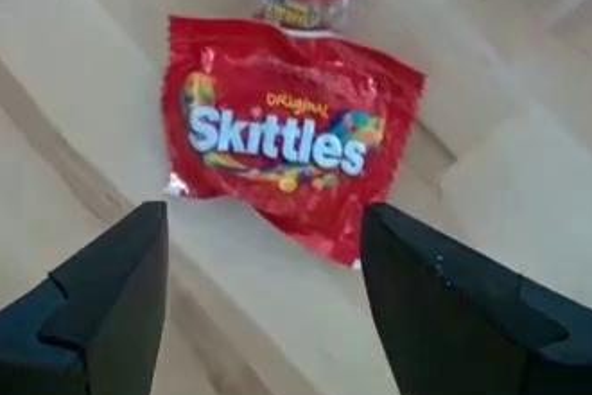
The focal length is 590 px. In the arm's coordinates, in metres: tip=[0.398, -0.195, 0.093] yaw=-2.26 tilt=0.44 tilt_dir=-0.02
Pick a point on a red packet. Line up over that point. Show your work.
Red packet: pixel (289, 105)
Where the gripper would land: (328, 190)
Offset right in the picture ~ -0.012 m
Offset up in the picture ~ 0.027 m
Picture right, in the arm's axes = (cos(yaw), sin(yaw)) = (cos(-2.26), sin(-2.26)) = (-0.636, -0.772)
Picture up, in the arm's axes = (-sin(yaw), cos(yaw)) = (0.772, -0.636)
Move = offset right * picture right + offset up * picture up = -0.012 * (-0.636, -0.772) + 0.027 * (0.772, -0.636) = (0.028, -0.008) m
New position = tip + move = (0.398, -0.195) + (0.028, -0.008) = (0.426, -0.203) m
Length of the move = sqrt(0.028**2 + (-0.008)**2) = 0.029 m
Already lined up (within 0.02 m)? 0.029 >= 0.02, so no
